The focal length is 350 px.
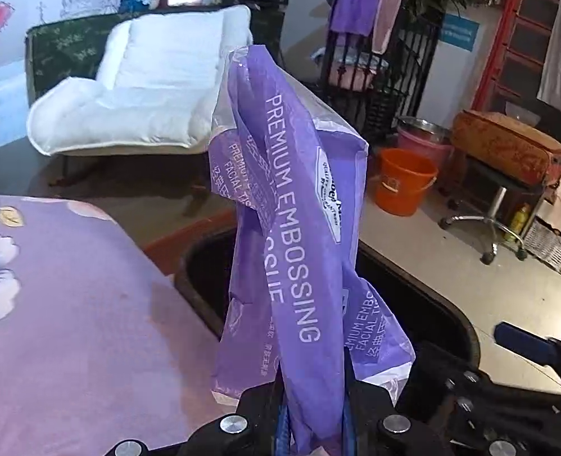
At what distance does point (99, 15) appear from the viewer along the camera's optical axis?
158.2 centimetres

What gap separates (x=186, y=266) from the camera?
0.33 meters

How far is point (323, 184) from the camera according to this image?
0.10 m

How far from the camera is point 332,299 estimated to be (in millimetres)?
88

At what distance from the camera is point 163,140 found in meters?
1.04

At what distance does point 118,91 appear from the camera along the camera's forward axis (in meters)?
1.36

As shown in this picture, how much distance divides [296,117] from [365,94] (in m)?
1.71

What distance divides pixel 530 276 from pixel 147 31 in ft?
7.61

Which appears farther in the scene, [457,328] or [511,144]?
[511,144]

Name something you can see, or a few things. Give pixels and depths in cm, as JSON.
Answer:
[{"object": "black trash bin", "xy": [448, 320], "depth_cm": 31.6}, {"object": "purple flowered tablecloth", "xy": [60, 331], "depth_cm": 20.6}, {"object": "purple tissue wrapper", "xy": [297, 252], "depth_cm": 9.1}]

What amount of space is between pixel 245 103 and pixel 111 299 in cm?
19.0

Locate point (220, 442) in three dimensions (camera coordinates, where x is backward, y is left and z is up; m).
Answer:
(-0.066, 0.015, -0.047)

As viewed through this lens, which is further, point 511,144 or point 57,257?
point 511,144

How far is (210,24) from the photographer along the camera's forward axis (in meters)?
1.56

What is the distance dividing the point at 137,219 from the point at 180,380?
105.9 centimetres

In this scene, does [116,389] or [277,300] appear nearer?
[277,300]

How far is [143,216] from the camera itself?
1166 mm

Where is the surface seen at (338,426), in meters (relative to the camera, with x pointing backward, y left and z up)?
(-0.081, -0.015, -0.053)
